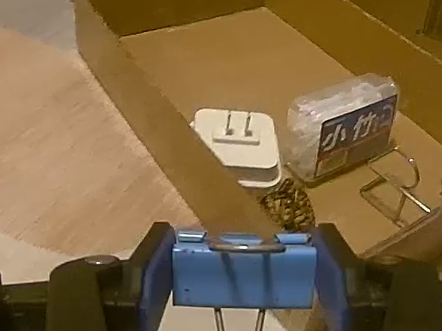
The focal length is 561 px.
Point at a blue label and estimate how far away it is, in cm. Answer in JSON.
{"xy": [349, 132], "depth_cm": 37.7}
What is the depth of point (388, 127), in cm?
40.3
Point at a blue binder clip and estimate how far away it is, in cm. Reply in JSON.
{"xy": [244, 277], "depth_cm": 13.1}
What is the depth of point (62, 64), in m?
0.474
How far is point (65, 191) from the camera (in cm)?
35.4
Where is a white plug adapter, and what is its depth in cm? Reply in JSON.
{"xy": [238, 140], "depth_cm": 36.6}
